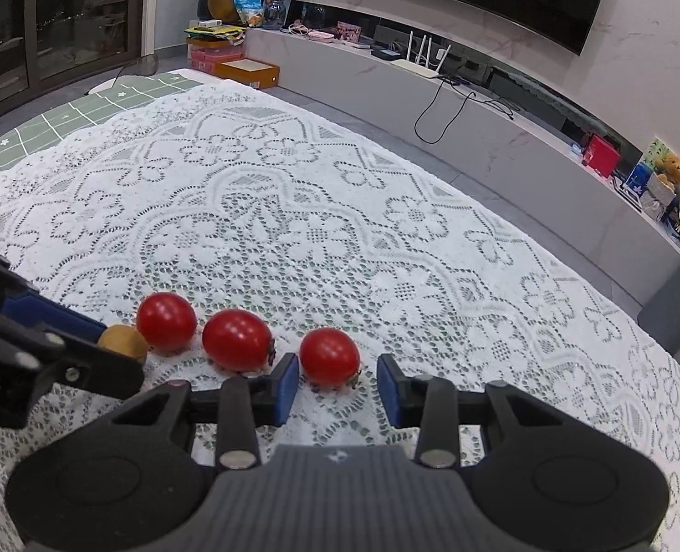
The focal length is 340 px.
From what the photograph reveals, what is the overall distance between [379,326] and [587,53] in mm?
1522

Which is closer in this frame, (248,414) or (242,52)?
(248,414)

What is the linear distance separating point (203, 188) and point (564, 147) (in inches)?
54.41

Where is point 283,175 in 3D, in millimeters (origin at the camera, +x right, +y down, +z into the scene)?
(-49, -88, 288)

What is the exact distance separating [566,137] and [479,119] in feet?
1.529

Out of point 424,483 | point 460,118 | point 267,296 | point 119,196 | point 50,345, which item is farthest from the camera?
point 460,118

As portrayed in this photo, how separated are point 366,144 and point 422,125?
43.03 inches

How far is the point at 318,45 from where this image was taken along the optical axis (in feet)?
4.438

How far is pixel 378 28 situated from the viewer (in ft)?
4.545

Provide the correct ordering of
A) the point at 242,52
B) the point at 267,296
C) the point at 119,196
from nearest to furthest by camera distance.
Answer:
the point at 267,296
the point at 119,196
the point at 242,52

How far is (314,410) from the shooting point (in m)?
0.160

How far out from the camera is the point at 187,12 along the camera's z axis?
177.9 cm

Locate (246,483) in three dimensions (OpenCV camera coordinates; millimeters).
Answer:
(-15, 33, 45)

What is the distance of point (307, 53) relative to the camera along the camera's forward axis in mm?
1406

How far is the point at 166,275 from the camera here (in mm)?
194

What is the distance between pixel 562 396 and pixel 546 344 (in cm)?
4.4

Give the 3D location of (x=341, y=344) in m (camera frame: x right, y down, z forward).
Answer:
(0.001, 0.033, 0.162)

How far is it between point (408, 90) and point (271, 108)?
3.531 ft

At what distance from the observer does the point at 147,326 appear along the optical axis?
0.492 feet

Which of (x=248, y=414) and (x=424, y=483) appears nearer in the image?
(x=424, y=483)

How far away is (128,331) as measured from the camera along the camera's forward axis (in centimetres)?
12.9

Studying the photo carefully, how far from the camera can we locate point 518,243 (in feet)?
0.993

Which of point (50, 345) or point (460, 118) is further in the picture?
point (460, 118)
